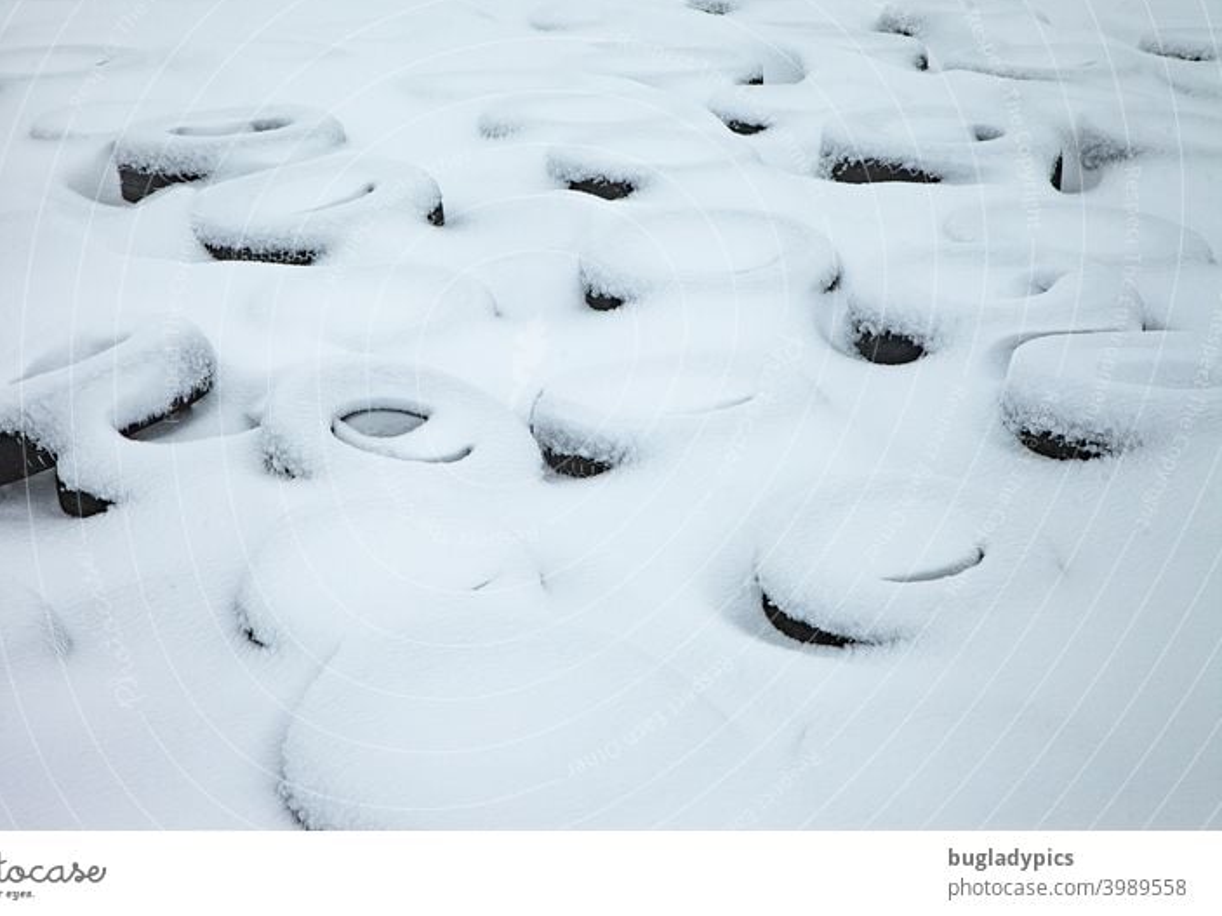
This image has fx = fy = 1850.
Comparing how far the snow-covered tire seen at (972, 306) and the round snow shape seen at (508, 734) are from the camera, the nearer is the round snow shape.
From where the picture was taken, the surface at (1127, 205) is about 4.09m away.
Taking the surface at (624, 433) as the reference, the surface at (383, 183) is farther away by 0.70m.
